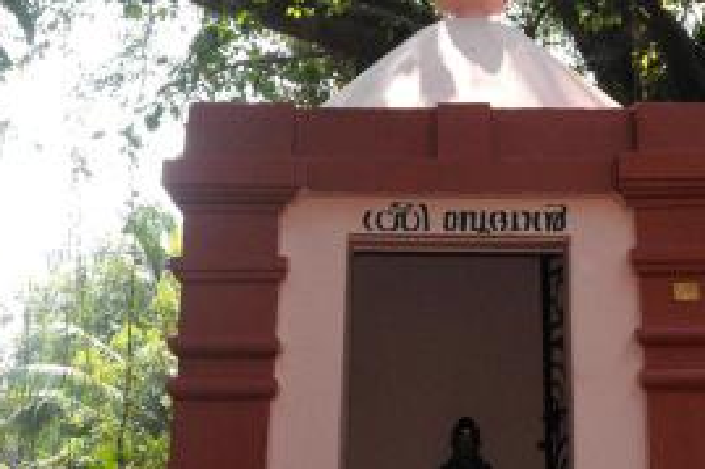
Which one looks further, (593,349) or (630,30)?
(630,30)

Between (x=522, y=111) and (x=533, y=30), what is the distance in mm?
6737

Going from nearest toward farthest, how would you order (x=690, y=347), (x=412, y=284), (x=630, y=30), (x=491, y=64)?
(x=690, y=347) → (x=491, y=64) → (x=412, y=284) → (x=630, y=30)

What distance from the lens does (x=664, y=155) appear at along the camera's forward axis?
5.73 metres

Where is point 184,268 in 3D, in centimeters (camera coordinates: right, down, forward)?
(-66, 13, 590)

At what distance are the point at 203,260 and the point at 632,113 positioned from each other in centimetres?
182

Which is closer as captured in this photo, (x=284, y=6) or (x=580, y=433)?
(x=580, y=433)

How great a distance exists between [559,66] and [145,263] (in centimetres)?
1972

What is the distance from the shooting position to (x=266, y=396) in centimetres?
580

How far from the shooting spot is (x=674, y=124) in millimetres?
5791

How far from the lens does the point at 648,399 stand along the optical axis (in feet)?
18.7

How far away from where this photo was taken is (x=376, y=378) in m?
8.27

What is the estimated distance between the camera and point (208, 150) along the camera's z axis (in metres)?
6.01

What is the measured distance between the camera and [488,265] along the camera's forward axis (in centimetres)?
815

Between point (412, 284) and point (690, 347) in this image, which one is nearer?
point (690, 347)

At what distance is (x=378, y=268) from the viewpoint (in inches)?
318

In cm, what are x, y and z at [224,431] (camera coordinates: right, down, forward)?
(-49, 76, 579)

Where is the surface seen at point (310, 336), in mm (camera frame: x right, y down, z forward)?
(-162, 405, 5894)

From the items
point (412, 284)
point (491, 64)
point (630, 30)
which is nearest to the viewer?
point (491, 64)

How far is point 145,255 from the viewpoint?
82.7 feet

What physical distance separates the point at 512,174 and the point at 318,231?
2.69ft

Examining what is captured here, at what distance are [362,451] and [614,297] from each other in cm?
278

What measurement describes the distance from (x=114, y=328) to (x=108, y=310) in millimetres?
1897
